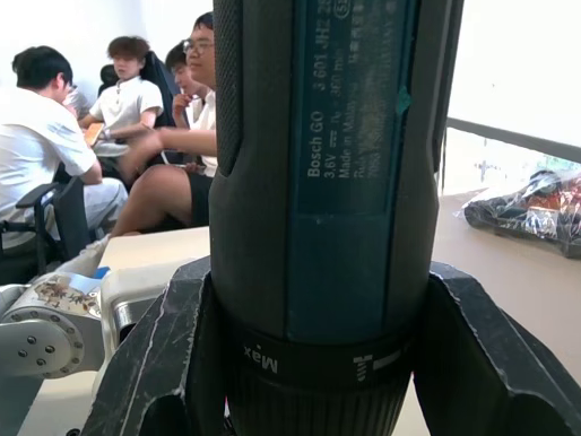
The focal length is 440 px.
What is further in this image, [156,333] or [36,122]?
[36,122]

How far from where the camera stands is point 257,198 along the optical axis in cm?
6.3

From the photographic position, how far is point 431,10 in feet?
0.187

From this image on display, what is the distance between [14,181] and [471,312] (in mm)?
1673

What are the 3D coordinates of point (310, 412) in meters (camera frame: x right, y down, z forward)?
(0.003, 0.033, 0.074)

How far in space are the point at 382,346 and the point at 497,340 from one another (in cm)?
1.7

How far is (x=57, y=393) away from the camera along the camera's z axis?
34.5 cm

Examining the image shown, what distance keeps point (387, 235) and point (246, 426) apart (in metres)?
0.048

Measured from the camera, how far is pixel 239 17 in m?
0.058

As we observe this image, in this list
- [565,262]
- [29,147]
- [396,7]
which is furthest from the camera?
[29,147]

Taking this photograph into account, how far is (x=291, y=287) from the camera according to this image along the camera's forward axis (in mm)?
65

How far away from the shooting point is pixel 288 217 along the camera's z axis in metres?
0.062

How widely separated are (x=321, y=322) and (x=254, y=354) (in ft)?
0.045

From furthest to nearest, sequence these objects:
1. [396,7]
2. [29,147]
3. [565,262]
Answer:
[29,147]
[565,262]
[396,7]

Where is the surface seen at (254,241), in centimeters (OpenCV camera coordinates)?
(-0.5, 0.3, 6.5)

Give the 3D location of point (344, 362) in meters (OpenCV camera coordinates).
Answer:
(0.008, 0.023, 0.070)

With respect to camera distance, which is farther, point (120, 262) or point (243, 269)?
point (120, 262)

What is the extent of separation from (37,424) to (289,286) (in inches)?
13.46

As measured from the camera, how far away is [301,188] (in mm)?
60

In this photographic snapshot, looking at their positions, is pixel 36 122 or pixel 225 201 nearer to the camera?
pixel 225 201

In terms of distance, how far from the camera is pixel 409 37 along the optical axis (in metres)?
0.057

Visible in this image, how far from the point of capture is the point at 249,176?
6.3cm

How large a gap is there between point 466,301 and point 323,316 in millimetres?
23
